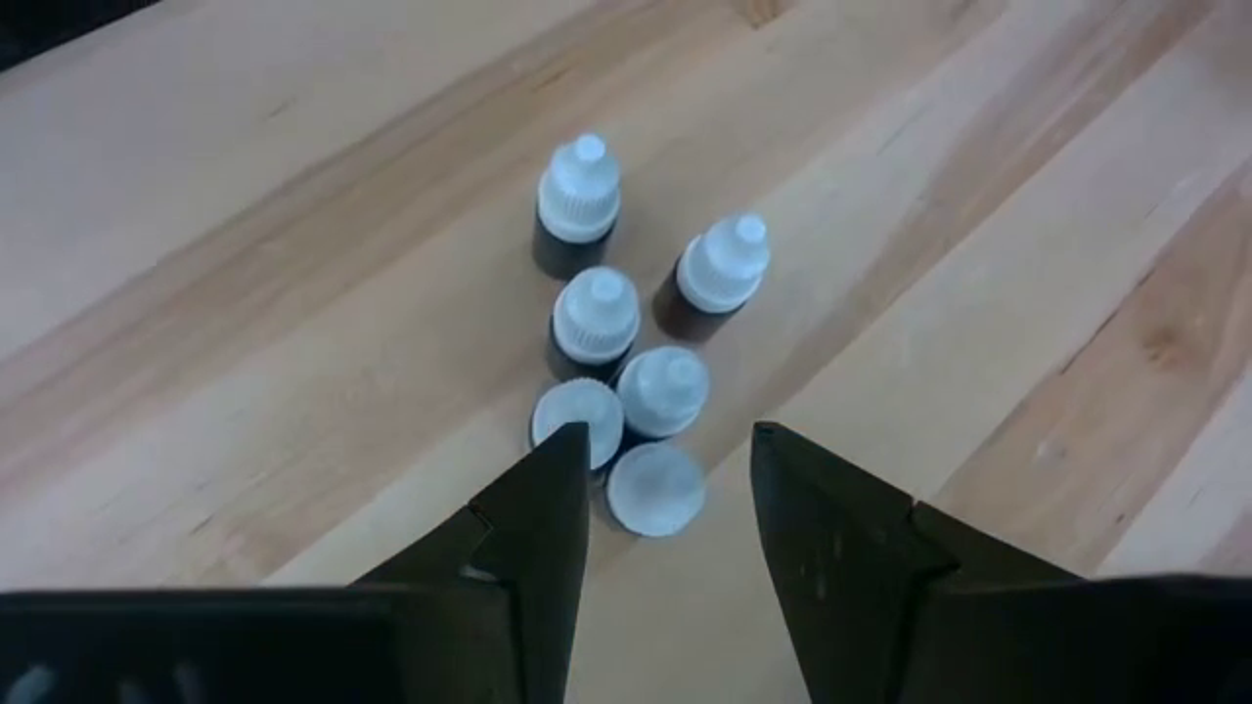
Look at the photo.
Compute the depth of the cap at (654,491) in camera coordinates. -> approximately 4.7 inches
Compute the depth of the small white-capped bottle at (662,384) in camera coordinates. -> approximately 4.6 inches
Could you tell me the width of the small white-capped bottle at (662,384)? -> approximately 0.7 inches
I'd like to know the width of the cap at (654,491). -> approximately 0.7 inches
